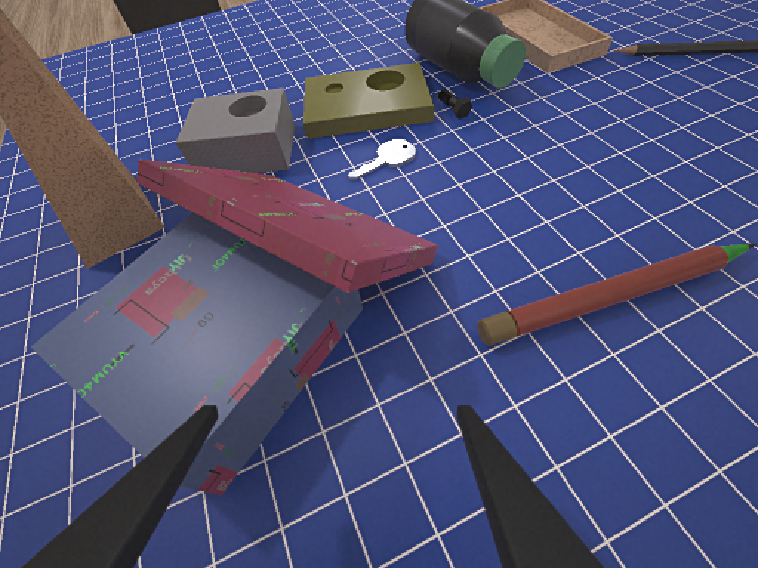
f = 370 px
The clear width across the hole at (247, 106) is 1.0 in.
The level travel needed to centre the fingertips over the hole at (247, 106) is 8.7 in.
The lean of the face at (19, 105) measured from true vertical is 0 degrees.
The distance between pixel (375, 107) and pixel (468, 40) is 3.1 in.
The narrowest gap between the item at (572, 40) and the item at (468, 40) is 1.2 in.
